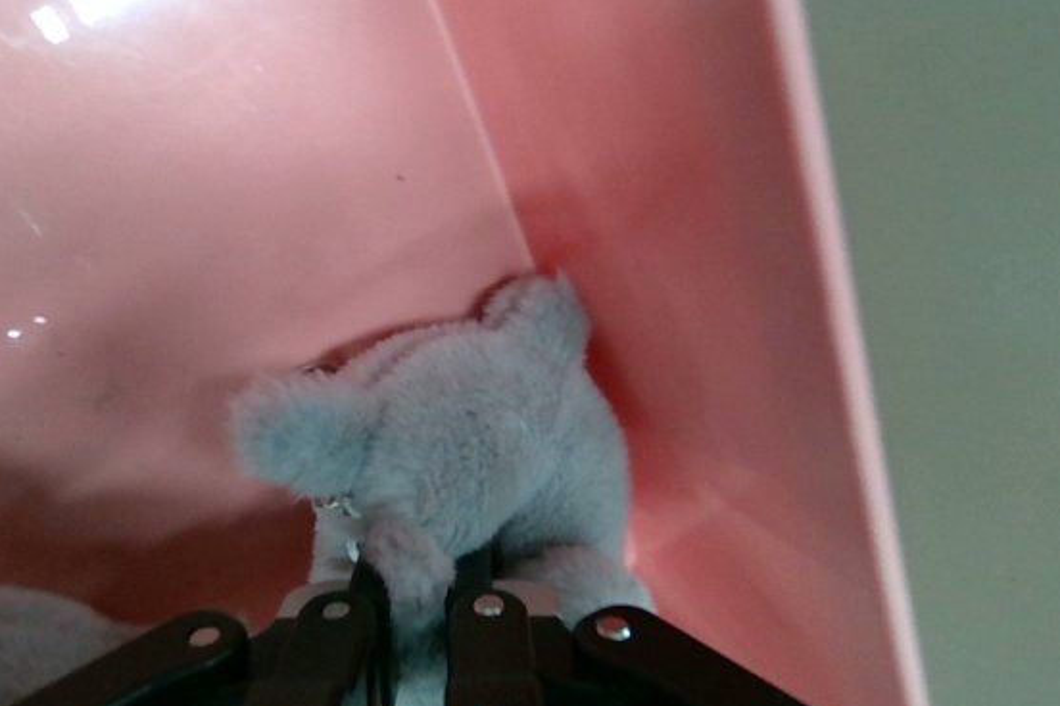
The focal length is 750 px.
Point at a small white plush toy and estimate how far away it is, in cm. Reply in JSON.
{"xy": [463, 436], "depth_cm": 15.0}
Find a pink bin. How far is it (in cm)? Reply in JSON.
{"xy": [233, 91], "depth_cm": 15.4}
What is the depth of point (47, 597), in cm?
16.3
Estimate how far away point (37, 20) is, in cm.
13.9
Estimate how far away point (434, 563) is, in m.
0.131
